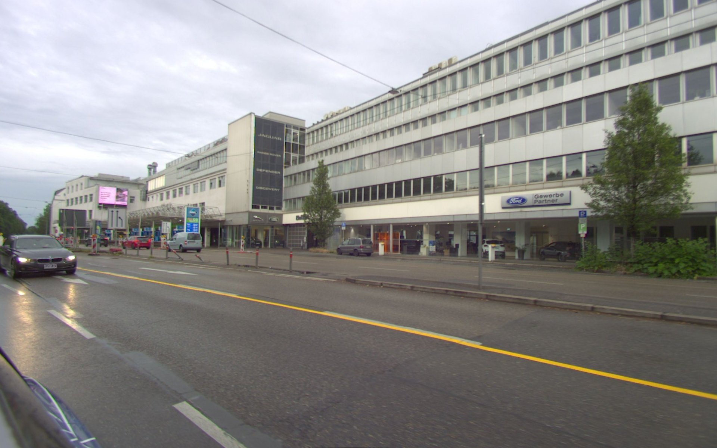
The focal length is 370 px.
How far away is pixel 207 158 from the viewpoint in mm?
65904

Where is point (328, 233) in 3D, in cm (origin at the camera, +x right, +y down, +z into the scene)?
(-277, 123, 4173)

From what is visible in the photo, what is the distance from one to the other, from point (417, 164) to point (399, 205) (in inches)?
170

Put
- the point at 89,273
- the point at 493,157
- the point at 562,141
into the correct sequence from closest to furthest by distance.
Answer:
the point at 89,273 < the point at 562,141 < the point at 493,157

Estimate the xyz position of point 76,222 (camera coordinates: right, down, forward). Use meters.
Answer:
(-24.32, -0.01, 32.80)

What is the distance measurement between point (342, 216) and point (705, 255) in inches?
1276

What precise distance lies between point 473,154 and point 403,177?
7.89 meters

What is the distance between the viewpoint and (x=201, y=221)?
5822 cm

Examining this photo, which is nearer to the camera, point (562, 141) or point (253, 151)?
point (562, 141)

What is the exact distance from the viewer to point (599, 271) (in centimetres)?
1987

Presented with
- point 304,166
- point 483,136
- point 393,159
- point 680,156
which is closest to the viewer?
point 483,136

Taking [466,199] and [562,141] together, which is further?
[466,199]

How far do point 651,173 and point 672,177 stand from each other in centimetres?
131

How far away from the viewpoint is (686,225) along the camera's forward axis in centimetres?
2665

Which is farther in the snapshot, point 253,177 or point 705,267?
point 253,177

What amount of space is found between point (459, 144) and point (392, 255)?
12.2 m

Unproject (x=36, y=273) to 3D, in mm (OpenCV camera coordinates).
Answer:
(-11220, 1761, 13197)

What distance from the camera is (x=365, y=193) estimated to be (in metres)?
44.5

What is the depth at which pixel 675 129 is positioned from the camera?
20.3 metres

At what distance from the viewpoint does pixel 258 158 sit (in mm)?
54175

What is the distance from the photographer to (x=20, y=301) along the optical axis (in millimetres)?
8335

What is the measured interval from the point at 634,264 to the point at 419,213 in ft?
58.8

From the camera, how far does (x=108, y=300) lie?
822 cm
